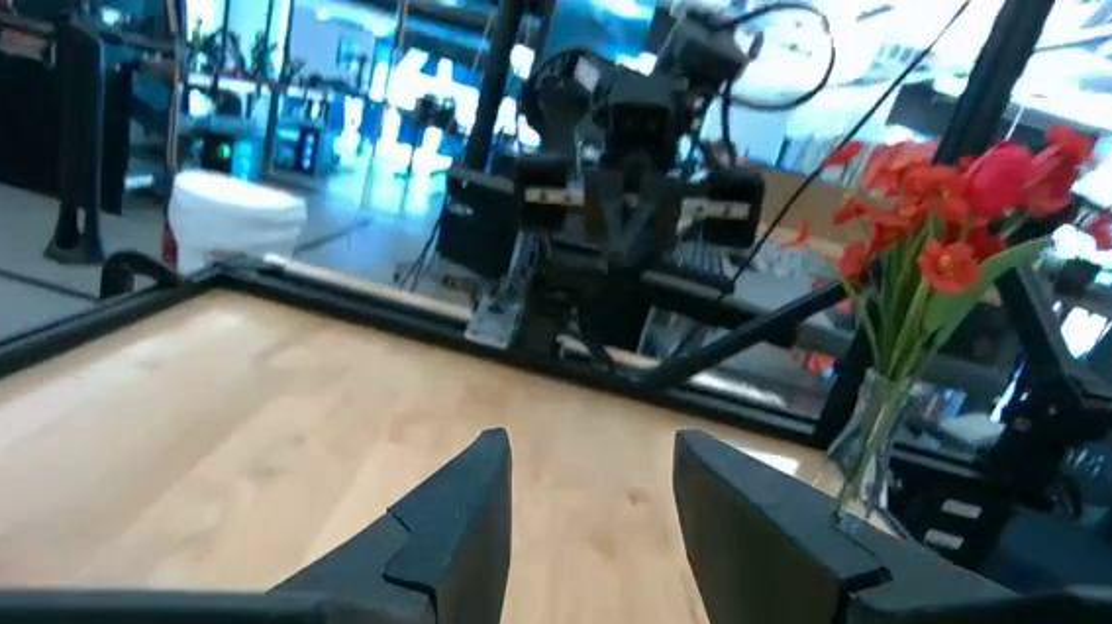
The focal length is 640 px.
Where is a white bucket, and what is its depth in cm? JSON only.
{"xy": [230, 216], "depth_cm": 214.5}
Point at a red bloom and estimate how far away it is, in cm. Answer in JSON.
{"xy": [946, 261], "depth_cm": 39.3}
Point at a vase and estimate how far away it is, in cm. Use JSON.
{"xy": [858, 452], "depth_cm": 53.4}
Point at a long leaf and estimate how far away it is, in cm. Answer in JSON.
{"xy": [942, 314], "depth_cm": 45.8}
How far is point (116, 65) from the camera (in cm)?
313.9
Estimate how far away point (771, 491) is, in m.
0.079
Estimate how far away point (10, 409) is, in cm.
40.6
